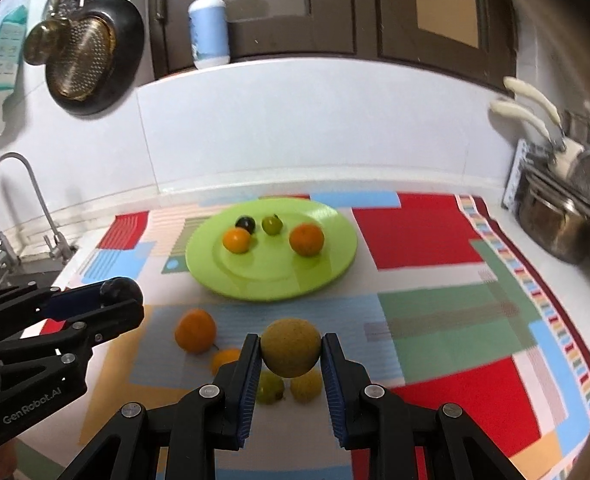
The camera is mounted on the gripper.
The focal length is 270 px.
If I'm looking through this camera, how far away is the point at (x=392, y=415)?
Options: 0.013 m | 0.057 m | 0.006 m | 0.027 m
0.057 m
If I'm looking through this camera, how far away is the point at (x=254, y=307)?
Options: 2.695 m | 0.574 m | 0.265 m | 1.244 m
0.265 m
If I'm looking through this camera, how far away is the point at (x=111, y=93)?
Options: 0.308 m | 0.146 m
0.308 m
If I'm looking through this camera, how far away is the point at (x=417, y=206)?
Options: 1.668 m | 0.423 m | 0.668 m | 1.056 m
0.423 m
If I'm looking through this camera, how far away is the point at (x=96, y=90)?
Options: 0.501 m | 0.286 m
0.286 m
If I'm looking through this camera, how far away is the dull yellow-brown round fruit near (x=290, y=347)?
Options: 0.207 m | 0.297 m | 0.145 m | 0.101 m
0.101 m
